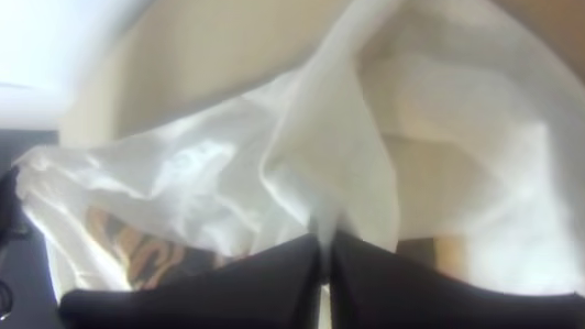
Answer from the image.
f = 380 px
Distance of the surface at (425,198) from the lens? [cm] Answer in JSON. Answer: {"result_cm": 15.6}
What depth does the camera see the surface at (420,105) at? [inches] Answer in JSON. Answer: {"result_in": 6.0}
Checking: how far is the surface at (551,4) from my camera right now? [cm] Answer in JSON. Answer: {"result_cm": 12.2}
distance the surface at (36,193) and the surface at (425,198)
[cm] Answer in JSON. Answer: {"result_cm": 41.2}
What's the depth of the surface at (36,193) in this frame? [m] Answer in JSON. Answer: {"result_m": 0.364}
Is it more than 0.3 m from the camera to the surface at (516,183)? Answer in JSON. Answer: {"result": false}
